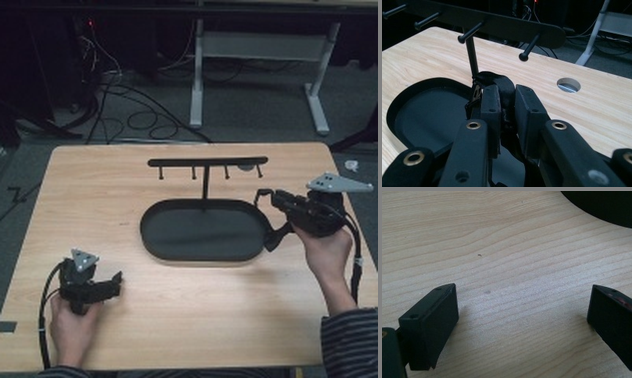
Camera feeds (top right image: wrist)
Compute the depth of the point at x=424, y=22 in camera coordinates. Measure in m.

0.194 metres

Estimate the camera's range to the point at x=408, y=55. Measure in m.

0.487 metres

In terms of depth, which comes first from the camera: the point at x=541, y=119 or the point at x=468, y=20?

The point at x=541, y=119

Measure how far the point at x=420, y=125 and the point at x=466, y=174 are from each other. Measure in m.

0.300 metres

